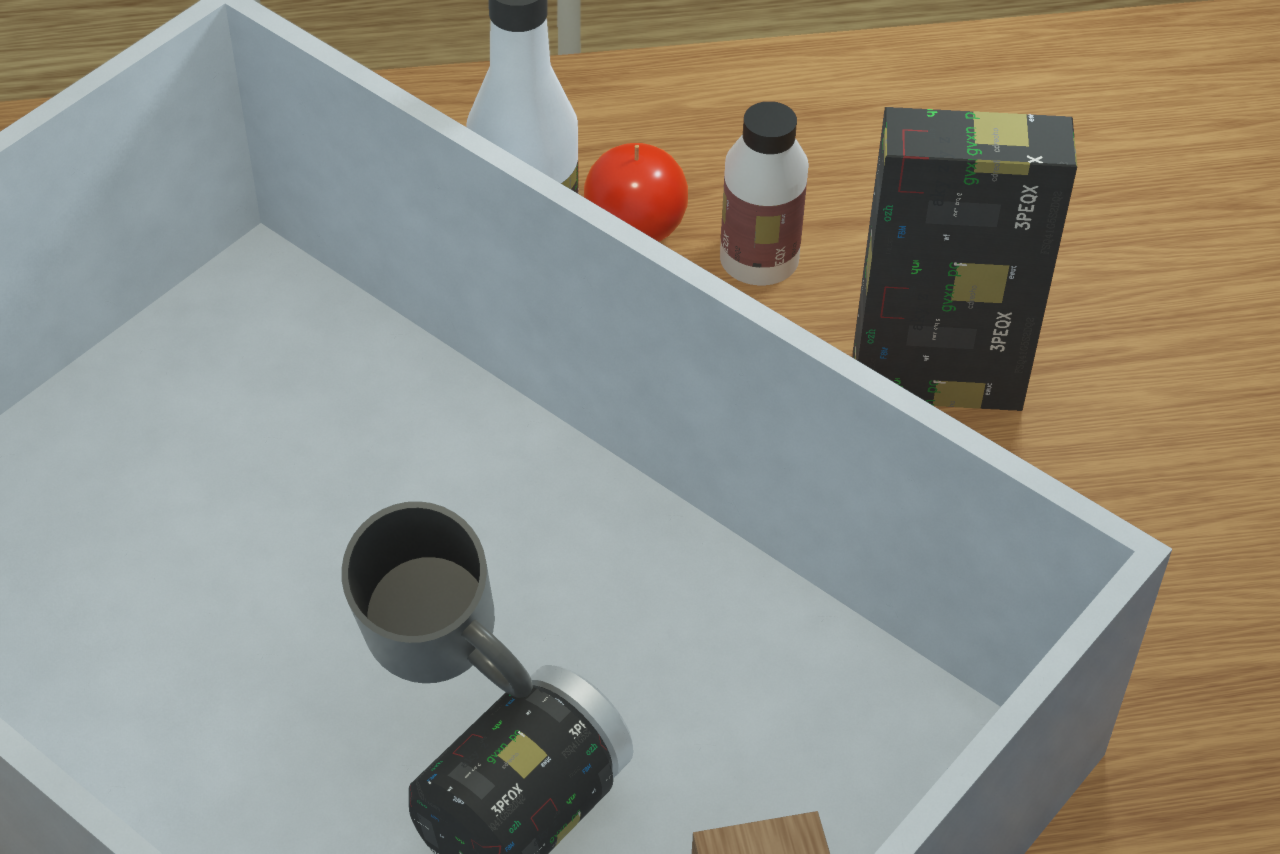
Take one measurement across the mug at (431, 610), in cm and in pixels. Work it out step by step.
Physical size ≈ 6.1 cm
Endpoints: (363, 636), (490, 589)
Size in the image = √((490 - 363)² + (636 - 589)²) = 135 px
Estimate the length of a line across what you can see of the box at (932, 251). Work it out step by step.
Physical size ≈ 9.9 cm
Endpoints: (867, 243), (1054, 267)
Size in the image = √((1054 - 867)² + (267 - 243)²) = 189 px
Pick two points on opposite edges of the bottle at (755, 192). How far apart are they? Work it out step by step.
Physical size ≈ 4.7 cm
Endpoints: (723, 190), (805, 196)
Size in the image = √((805 - 723)² + (196 - 190)²) = 82 px
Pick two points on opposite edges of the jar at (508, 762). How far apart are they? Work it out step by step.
Physical size ≈ 6.6 cm
Endpoints: (472, 725), (571, 828)
Size in the image = √((571 - 472)² + (828 - 725)²) = 143 px
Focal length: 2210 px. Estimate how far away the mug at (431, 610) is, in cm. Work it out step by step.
Distance from the camera = focal length × physical size / size in the image = 2210 × 6.1 / 135 = 99.9 cm
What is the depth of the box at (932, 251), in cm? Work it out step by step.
Distance from the camera = focal length × physical size / size in the image = 2210 × 9.9 / 189 = 115.8 cm
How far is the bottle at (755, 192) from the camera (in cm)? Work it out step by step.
Distance from the camera = focal length × physical size / size in the image = 2210 × 4.7 / 82 = 126.7 cm
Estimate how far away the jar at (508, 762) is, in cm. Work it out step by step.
Distance from the camera = focal length × physical size / size in the image = 2210 × 6.6 / 143 = 102.0 cm
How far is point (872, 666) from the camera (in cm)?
113.1
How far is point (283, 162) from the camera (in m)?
1.269
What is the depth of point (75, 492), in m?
1.197
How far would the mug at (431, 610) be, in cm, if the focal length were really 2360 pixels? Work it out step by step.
Distance from the camera = focal length × physical size / size in the image = 2360 × 6.1 / 135 = 106.6 cm
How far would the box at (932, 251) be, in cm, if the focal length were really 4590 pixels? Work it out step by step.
Distance from the camera = focal length × physical size / size in the image = 4590 × 9.9 / 189 = 240.4 cm
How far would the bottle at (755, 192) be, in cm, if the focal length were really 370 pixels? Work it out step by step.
Distance from the camera = focal length × physical size / size in the image = 370 × 4.7 / 82 = 21.2 cm
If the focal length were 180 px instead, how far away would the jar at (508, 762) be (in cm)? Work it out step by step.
Distance from the camera = focal length × physical size / size in the image = 180 × 6.6 / 143 = 8.3 cm
